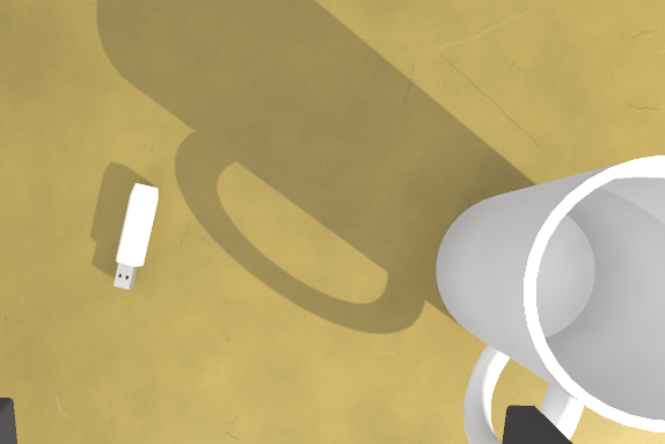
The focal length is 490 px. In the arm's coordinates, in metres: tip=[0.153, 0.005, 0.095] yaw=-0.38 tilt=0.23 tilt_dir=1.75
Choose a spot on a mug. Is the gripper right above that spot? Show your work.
Mug: at (614, 296)
Where the gripper would land: (296, 328)
Gap right in the picture ≈ 0.132 m
Gap up in the picture ≈ 0.023 m
Picture right, in the arm's axes = (cos(yaw), sin(yaw)) = (cos(-0.38), sin(-0.38)) = (0.929, -0.371)
Picture up, in the arm's axes = (-sin(yaw), cos(yaw)) = (0.371, 0.929)
Move = gap right · picture right + gap up · picture up = 0.132 · (0.929, -0.371) + 0.023 · (0.371, 0.929) = (0.131, -0.028) m
Target = tip + move = (0.153, 0.005) + (0.131, -0.028) = (0.284, -0.023) m
Distance to move = √(0.131² + (-0.028)²) = 0.134 m
Lined up (within 0.02 m)? 0.134 ≥ 0.02, so no
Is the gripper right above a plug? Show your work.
Plug: at (136, 233)
Where the gripper would land: (296, 328)
Gap right in the picture ≈ -0.076 m
Gap up in the picture ≈ 0.044 m
Picture right, in the arm's axes = (cos(yaw), sin(yaw)) = (cos(-0.38), sin(-0.38)) = (0.929, -0.371)
Picture up, in the arm's axes = (-sin(yaw), cos(yaw)) = (0.371, 0.929)
Move = gap right · picture right + gap up · picture up = -0.076 · (0.929, -0.371) + 0.044 · (0.371, 0.929) = (-0.054, 0.069) m
Target = tip + move = (0.153, 0.005) + (-0.054, 0.069) = (0.099, 0.074) m
Distance to move = √((-0.054)² + 0.069²) = 0.088 m
Lined up (within 0.02 m)? 0.088 ≥ 0.02, so no
